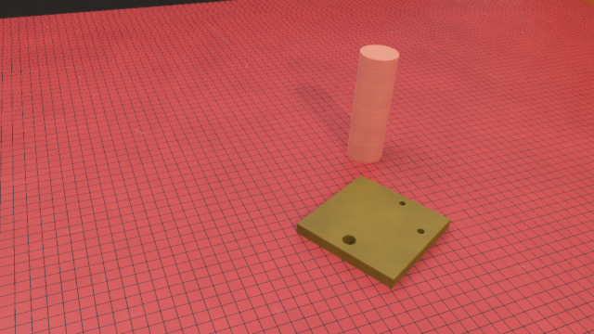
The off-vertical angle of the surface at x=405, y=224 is 90°.
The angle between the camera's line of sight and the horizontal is 35°.
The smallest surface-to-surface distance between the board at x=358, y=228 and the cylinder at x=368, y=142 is 1.1 in.
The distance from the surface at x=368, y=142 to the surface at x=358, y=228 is 3.6 in.
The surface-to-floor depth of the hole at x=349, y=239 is 0.3 in.
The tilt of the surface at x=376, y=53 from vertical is 90°.
